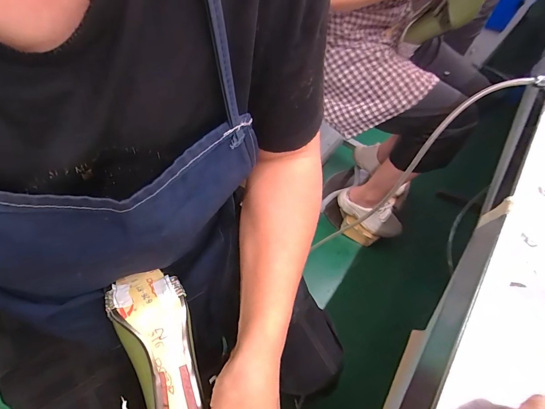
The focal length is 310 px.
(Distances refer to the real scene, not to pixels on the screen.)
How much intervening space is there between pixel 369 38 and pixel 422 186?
83.8cm

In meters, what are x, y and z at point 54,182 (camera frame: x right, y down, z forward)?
(-0.147, -0.014, 0.196)

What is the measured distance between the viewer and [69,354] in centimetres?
35.3

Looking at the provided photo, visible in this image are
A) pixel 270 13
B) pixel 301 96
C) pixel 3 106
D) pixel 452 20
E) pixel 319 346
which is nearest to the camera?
pixel 3 106

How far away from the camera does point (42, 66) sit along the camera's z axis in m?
0.155

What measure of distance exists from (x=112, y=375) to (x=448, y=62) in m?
0.999

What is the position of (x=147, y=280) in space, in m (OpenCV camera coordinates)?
(-0.157, 0.095, 0.372)

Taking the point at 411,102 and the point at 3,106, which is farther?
the point at 411,102

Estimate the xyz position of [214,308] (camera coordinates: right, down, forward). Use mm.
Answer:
(-89, 158, 456)

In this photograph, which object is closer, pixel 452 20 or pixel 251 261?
pixel 251 261

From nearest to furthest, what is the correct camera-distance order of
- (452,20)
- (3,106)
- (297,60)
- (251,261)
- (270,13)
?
1. (3,106)
2. (270,13)
3. (297,60)
4. (251,261)
5. (452,20)

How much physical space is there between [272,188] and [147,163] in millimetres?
148

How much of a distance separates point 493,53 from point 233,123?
2206 mm

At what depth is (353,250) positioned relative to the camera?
1.126 meters

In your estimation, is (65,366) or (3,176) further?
(65,366)

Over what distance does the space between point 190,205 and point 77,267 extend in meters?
0.104

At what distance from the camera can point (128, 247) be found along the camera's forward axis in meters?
0.221

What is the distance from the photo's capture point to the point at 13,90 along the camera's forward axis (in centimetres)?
15.5

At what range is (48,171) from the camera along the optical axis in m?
0.189

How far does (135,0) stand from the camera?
0.155 m

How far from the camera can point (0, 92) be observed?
0.498ft

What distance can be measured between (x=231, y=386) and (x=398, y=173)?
31.95 inches

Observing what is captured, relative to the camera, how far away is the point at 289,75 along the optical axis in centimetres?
25.7
